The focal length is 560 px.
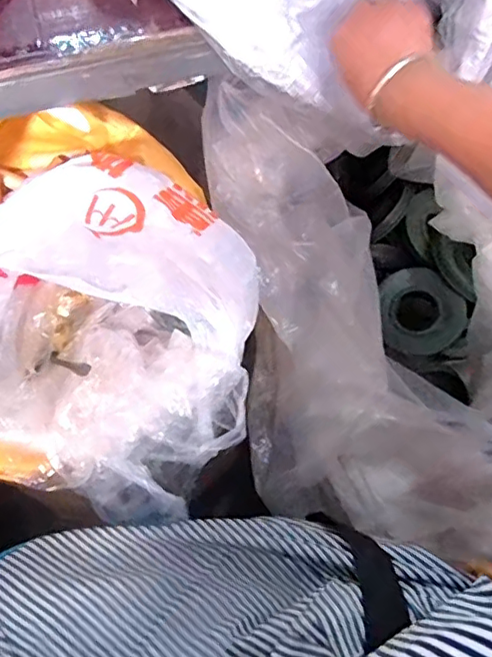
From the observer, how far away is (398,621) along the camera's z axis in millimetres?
397

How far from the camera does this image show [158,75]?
22.62 inches

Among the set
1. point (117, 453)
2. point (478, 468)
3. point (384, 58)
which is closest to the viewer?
point (384, 58)

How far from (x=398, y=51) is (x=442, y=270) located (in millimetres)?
421

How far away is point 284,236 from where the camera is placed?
643 millimetres

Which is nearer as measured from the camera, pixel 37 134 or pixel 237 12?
pixel 237 12

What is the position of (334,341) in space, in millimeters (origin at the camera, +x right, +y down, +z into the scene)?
(91, 12, 590)

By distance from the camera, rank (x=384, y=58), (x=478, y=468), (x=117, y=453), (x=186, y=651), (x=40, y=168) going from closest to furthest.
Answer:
(x=186, y=651) < (x=384, y=58) < (x=117, y=453) < (x=478, y=468) < (x=40, y=168)

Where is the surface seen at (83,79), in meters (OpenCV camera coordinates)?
(-0.162, -0.248, 0.545)

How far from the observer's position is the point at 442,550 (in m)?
0.668

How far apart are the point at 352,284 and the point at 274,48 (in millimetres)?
272

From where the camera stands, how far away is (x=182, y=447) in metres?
0.548

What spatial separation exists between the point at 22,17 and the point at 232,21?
0.204m

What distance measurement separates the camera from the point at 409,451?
0.676m

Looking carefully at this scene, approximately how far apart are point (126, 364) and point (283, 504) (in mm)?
237

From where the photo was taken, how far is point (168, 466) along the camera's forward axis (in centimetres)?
59.0

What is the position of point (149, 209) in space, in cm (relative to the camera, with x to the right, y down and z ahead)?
(-9.0, -11.0, 51.6)

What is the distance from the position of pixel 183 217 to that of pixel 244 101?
16.4 cm

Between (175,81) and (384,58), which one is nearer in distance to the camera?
(384,58)

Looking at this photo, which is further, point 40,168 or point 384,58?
point 40,168

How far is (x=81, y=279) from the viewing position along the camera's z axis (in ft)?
1.772

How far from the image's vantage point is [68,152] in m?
0.757

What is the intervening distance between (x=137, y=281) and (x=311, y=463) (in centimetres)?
27.2
